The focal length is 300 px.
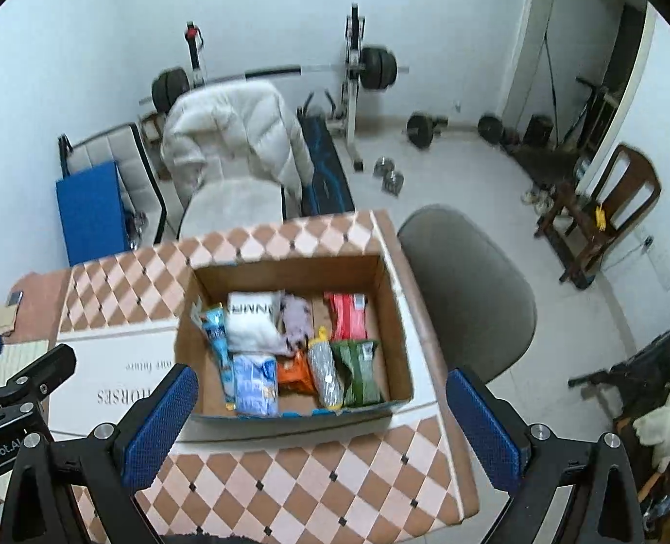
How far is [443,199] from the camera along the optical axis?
1.819 metres

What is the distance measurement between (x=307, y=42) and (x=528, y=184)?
2.013 meters

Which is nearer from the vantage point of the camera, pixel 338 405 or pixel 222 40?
pixel 338 405

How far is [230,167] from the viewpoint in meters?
1.173

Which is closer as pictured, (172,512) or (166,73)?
(172,512)

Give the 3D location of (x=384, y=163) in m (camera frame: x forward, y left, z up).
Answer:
(1.837, -0.322, 0.704)

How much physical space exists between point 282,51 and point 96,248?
1.655 meters

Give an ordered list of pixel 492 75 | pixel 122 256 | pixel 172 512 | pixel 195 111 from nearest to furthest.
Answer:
pixel 172 512 → pixel 122 256 → pixel 195 111 → pixel 492 75

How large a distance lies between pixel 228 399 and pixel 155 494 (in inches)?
9.28

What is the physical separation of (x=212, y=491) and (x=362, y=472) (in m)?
0.245

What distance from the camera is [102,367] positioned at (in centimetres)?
44.7

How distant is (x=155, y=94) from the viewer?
128.1 cm

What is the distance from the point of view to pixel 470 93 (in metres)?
2.066

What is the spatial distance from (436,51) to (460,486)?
98.36 inches

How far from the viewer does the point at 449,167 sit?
2043 mm

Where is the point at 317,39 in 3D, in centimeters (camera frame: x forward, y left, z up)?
(154.8, 9.4, 155.3)

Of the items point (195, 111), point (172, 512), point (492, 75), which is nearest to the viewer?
point (172, 512)

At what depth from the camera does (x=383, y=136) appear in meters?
2.224

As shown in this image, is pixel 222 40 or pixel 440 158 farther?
pixel 440 158

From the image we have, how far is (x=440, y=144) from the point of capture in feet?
7.342

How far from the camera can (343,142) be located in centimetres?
212.0

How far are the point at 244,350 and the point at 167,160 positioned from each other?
1.024 meters

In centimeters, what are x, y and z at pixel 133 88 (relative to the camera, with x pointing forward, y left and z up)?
(135.6, 131.4, 123.5)
